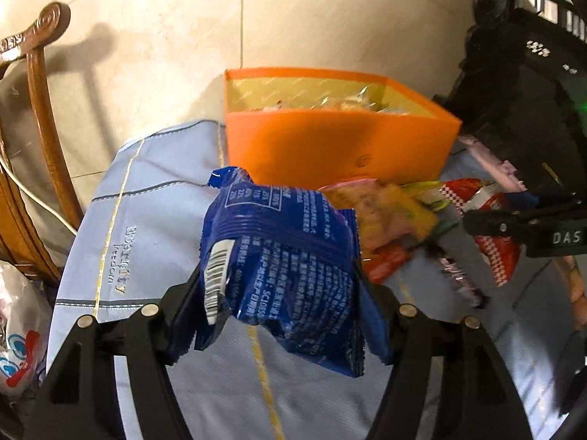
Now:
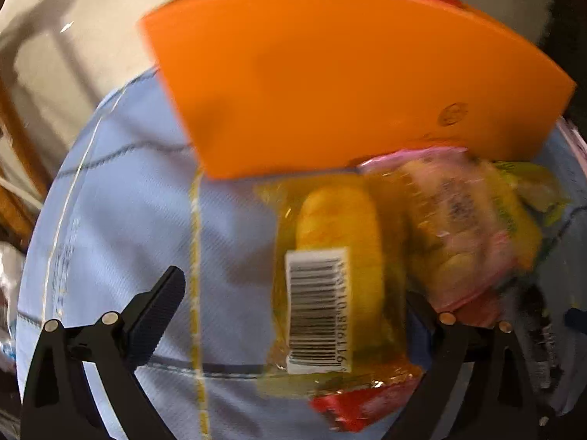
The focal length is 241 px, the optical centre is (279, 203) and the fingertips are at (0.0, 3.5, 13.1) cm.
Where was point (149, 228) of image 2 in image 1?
[200, 227]
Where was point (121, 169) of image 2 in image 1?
[170, 194]
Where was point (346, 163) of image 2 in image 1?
[309, 190]
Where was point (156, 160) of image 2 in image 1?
[197, 190]
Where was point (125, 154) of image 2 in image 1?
[170, 185]
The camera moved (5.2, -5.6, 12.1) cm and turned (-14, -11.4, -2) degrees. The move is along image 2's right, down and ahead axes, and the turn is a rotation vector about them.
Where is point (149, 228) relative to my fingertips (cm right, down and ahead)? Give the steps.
Match in image 1: (200, 227)
Lens distortion: too large to triangulate
Depth by eye ≈ 14.1 cm
Right of the camera ≈ -8.5 cm
Down from the camera ≈ 1.7 cm
Offset = (right, down, depth) - fingertips = (-8.5, 1.7, 14.1) - (0.0, 3.5, 13.1) = (-8.5, -1.8, 1.0) cm
Is that point where the fingertips would close? no
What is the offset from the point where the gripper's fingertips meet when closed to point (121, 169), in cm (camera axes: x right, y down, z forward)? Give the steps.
Match in image 1: (170, 194)
Lens distortion: too large to triangulate
Depth by eye ≈ 17.2 cm
Right of the camera ≈ -13.5 cm
Down from the camera ≈ -2.8 cm
Offset = (right, down, depth) - fingertips = (-13.5, -2.8, 17.2) - (0.0, 3.5, 13.1) = (-13.5, -6.3, 4.1) cm
Is that point where the fingertips would close? no
